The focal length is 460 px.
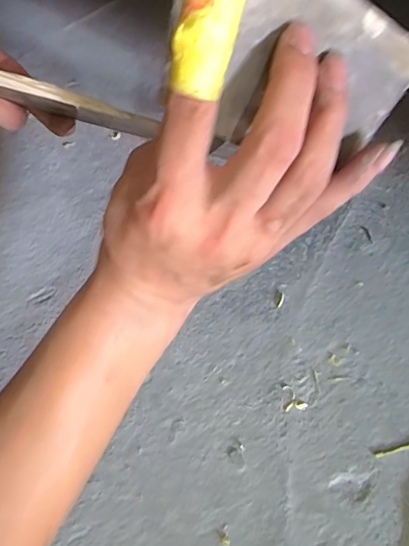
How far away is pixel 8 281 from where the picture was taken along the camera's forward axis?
42.5cm

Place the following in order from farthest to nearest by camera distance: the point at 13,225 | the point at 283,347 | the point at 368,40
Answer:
the point at 13,225 > the point at 283,347 > the point at 368,40

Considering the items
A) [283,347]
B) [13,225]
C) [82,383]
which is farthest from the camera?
[13,225]

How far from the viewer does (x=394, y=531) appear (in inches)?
11.57

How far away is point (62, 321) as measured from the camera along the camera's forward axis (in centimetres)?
23.9

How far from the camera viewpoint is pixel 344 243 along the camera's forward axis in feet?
1.39

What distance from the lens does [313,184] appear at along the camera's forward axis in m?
0.19

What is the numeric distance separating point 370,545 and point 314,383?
0.11m

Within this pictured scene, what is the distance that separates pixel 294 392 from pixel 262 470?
63 millimetres

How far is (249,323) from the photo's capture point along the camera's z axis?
38.4 cm

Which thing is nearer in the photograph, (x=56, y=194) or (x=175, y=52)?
(x=175, y=52)

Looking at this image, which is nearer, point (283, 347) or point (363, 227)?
point (283, 347)

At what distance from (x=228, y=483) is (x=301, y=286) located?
6.81 inches

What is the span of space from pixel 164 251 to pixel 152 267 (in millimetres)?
18

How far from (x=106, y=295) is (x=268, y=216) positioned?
9.5cm

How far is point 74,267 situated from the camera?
43.1cm

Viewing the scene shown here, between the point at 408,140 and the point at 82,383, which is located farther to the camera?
the point at 408,140

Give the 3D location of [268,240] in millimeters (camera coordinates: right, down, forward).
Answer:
(29, -15, 207)

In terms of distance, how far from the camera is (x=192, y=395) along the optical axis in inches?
13.93

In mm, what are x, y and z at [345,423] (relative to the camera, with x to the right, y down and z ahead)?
(104, 111, 334)

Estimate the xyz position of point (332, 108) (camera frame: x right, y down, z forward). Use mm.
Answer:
(51, -65, 183)

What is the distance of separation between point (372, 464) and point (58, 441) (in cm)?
21.7

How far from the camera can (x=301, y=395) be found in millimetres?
348
